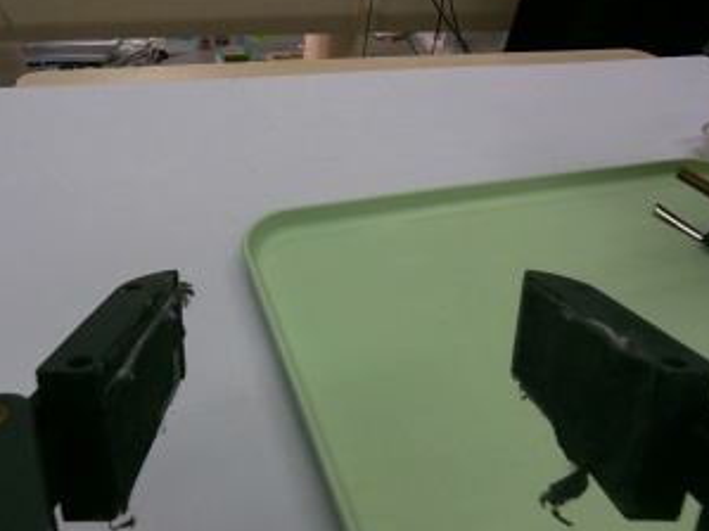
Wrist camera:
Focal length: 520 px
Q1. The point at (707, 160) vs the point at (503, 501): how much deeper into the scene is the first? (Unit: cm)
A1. 21.1 cm

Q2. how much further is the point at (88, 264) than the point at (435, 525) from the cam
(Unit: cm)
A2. 7.8 cm

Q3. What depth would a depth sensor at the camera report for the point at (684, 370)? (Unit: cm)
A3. 7.3 cm

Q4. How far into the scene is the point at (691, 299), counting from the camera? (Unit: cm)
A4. 29.7 cm

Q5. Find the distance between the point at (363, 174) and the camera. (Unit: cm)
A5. 36.6 cm

